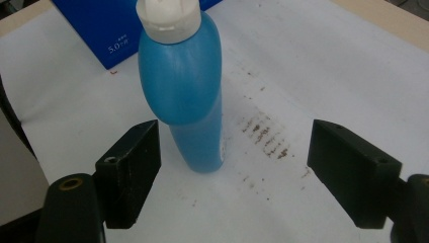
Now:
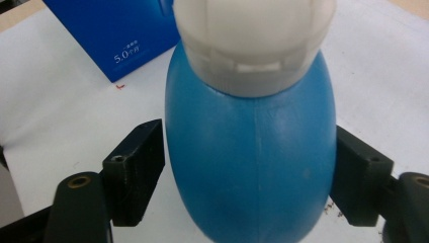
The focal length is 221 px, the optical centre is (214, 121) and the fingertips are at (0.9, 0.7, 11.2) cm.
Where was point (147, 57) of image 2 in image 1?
[134, 48]
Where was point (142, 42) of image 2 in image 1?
[129, 35]
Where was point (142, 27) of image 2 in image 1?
[129, 24]
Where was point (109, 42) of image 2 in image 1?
[104, 35]
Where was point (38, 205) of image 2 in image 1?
[58, 169]
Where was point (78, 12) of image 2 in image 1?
[81, 12]
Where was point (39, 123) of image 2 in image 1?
[49, 102]
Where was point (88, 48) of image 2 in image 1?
[88, 40]
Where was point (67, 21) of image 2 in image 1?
[73, 19]
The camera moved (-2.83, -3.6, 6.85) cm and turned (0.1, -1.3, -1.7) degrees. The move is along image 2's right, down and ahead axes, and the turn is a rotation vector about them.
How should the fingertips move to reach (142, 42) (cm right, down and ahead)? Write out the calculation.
Match in image 1: (129, 35)
Lens distortion: small
Without the rotation = (129, 35) rotated by (-0.1, 1.3, 1.7) degrees = (137, 34)
Shift in y = 34 - 42 = -8 px, too small to triangulate
Estimated depth: about 25.7 cm
Right of the camera = (x - centre x) * depth / focal length = (142 - 214) * 25.7 / 221 = -8.4 cm
Down from the camera = (y - centre y) * depth / focal length = (42 - 121) * 25.7 / 221 = -9.2 cm
From the fingertips = (right, down, depth) - fingertips = (-8.4, -9.2, 25.7) - (0.9, 0.7, 11.2) = (-9.3, -9.9, 14.5) cm
Would the fingertips close on that exact spot? no
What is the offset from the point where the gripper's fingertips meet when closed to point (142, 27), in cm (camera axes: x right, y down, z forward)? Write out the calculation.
Match in image 1: (129, 24)
Lens distortion: small
Without the rotation = (129, 24) rotated by (-0.1, 1.3, 1.7) degrees = (138, 23)
Shift in x = 138 - 142 = -4 px, too small to triangulate
Estimated depth: about 24.4 cm
Right of the camera = (x - centre x) * depth / focal length = (142 - 214) * 24.4 / 221 = -7.9 cm
Down from the camera = (y - centre y) * depth / focal length = (27 - 121) * 24.4 / 221 = -10.4 cm
From the fingertips = (right, down, depth) - fingertips = (-7.9, -10.4, 24.4) - (0.9, 0.7, 11.2) = (-8.8, -11.1, 13.2) cm
Would the fingertips close on that exact spot? no
